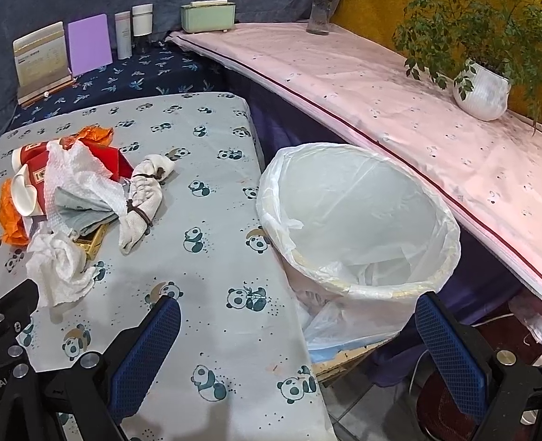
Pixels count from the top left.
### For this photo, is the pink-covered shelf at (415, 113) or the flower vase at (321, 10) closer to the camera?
The pink-covered shelf

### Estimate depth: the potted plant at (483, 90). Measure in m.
0.503m

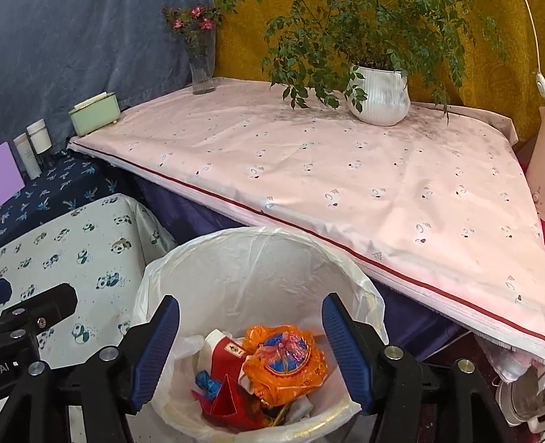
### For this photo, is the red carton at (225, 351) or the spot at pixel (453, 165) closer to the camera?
The red carton at (225, 351)

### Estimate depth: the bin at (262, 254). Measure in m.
0.347m

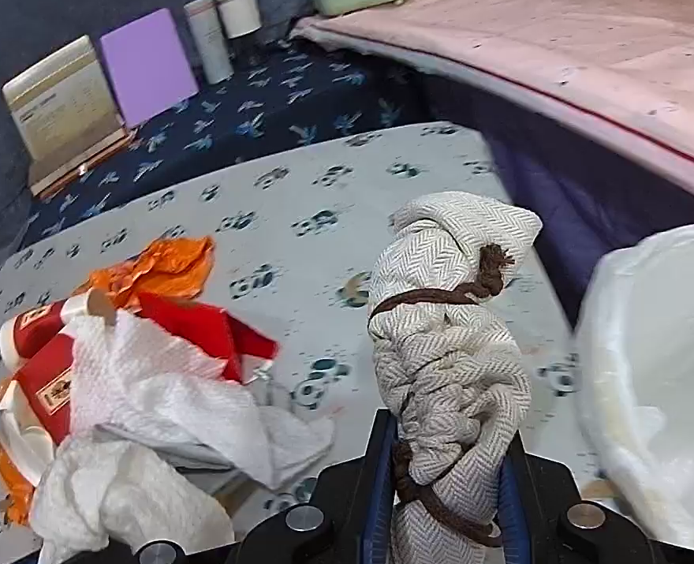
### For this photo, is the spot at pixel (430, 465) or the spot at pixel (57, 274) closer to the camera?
The spot at pixel (430, 465)

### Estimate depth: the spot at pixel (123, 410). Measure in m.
0.219m

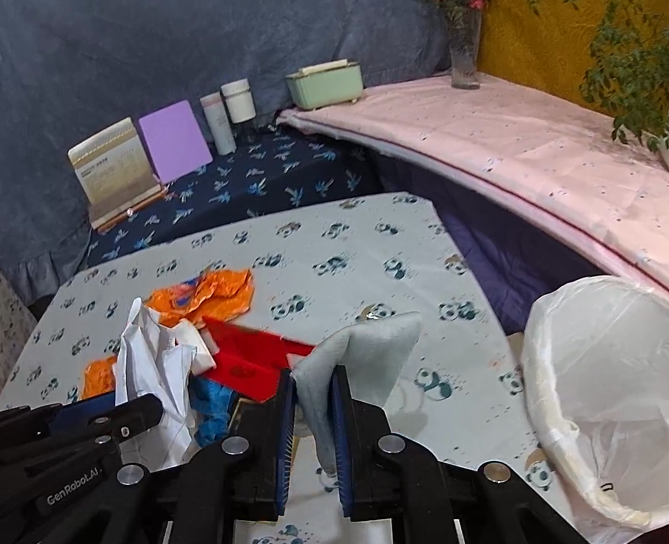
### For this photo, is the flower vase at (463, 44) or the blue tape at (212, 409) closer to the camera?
The blue tape

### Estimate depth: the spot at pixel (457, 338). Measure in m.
0.279m

